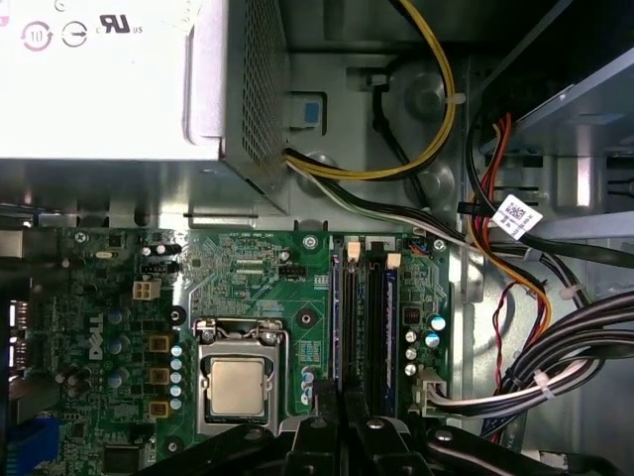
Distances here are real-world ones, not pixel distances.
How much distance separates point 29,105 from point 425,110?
201 mm

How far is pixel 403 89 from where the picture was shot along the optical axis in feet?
0.762

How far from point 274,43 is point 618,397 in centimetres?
27.5

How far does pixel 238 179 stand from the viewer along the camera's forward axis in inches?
4.21

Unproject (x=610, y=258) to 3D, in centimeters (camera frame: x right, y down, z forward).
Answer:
(11.0, 0.6, 14.5)

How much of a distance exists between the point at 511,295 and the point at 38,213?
281 millimetres

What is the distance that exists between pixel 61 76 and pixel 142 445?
8.25 inches

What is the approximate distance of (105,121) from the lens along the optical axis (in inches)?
3.25

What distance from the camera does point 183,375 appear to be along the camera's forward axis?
22.0 cm

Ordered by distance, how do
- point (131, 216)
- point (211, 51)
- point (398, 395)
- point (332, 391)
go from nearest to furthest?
point (211, 51)
point (332, 391)
point (398, 395)
point (131, 216)

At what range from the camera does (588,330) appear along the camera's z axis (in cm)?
15.6

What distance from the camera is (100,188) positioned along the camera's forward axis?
0.130 m

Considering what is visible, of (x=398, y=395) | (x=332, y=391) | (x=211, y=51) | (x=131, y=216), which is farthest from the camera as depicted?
(x=131, y=216)

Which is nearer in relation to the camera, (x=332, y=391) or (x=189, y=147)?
(x=189, y=147)

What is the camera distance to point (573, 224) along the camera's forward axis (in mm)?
129

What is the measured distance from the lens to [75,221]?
23.3 centimetres

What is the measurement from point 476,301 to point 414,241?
5.3 centimetres

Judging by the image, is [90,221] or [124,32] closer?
[124,32]

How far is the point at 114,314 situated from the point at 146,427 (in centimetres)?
6.7

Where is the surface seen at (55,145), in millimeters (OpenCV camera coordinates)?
(-55, -21, 83)

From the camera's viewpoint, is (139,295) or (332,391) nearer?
(332,391)

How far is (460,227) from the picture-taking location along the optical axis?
22.6 centimetres

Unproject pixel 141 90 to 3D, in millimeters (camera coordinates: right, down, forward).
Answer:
(-37, -32, 82)
